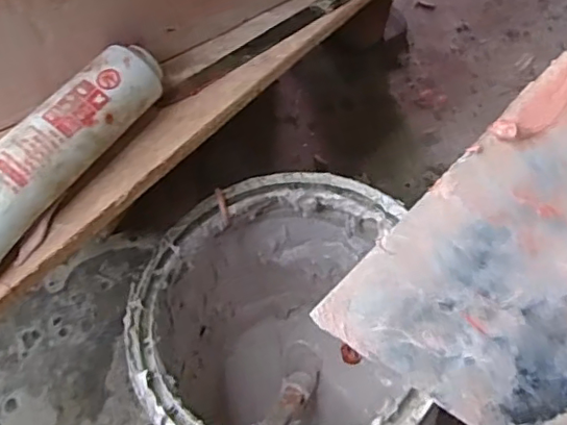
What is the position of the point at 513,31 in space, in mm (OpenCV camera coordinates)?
(277, -219, 696)

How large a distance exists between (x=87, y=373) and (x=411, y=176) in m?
0.34

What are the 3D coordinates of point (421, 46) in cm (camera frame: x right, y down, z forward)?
(16.6, -20.1, 69.5)

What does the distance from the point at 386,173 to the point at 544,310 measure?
0.42 meters

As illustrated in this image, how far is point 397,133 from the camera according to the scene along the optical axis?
2.053 ft

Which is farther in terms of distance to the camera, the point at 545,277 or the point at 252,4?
the point at 252,4

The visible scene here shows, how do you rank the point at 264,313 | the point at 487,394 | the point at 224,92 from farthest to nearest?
1. the point at 264,313
2. the point at 224,92
3. the point at 487,394

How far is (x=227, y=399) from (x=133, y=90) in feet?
0.84

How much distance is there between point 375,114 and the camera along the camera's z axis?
0.65 metres

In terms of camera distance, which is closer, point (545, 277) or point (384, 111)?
point (545, 277)

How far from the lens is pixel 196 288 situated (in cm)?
39.9

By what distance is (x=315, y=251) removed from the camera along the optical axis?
41.9cm

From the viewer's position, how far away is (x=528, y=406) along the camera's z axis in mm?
179

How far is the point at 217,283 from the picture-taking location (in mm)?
417

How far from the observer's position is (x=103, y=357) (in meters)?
0.52

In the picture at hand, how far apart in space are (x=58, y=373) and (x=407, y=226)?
1.383 feet

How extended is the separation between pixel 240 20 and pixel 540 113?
202 millimetres

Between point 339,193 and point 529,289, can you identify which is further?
point 339,193

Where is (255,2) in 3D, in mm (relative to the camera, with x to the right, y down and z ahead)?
(-16, -124, 338)

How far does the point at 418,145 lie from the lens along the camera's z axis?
613mm

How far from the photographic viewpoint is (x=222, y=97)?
31.2 cm

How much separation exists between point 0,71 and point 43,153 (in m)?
0.05

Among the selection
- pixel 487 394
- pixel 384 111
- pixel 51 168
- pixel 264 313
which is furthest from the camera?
pixel 384 111
